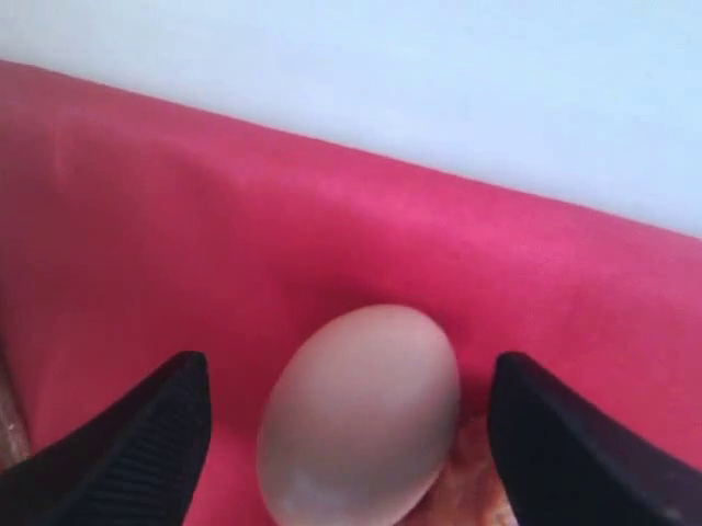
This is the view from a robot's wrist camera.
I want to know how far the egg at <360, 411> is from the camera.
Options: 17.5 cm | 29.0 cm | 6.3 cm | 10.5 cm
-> 10.5 cm
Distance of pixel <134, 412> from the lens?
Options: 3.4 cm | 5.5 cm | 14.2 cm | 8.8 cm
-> 8.8 cm
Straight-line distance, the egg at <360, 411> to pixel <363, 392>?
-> 0.4 cm
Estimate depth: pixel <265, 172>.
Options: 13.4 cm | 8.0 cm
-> 13.4 cm
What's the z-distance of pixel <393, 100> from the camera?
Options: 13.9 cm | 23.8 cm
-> 13.9 cm
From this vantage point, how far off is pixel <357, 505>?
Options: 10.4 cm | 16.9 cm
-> 10.4 cm
